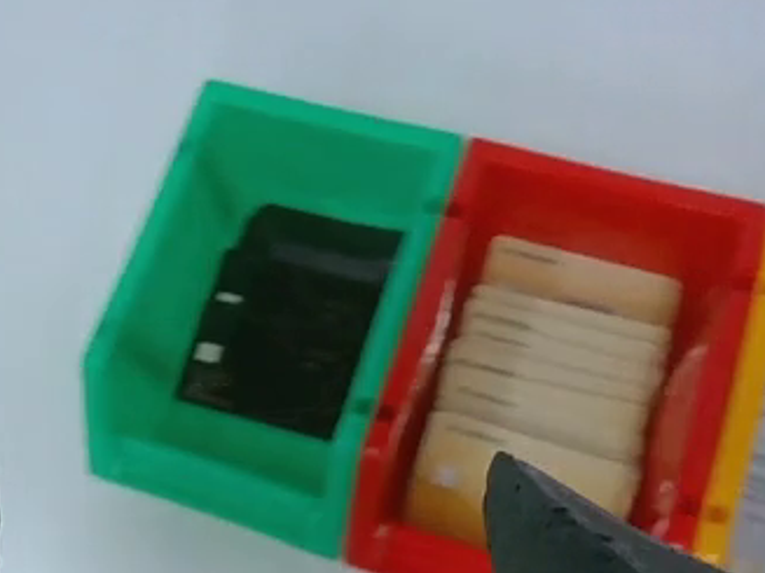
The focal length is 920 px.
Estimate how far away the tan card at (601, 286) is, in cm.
40.3
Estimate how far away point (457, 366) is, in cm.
40.6
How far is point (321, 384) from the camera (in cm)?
43.7
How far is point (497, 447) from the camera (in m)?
0.391
